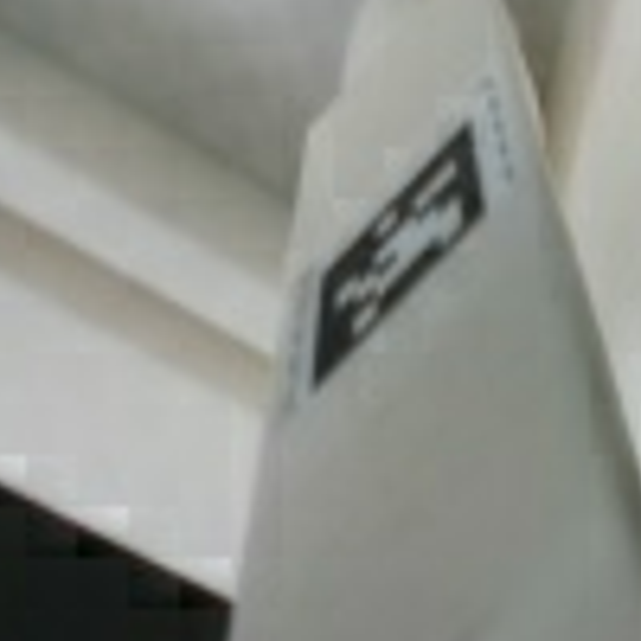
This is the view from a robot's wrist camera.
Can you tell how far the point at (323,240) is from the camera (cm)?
12.2 cm.

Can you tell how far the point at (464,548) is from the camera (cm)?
6.5 cm.

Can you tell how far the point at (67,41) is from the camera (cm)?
18.5 cm.

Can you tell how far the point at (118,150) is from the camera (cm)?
17.4 cm.

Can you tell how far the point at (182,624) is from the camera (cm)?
20.8 cm.

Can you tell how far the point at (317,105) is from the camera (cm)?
18.4 cm.

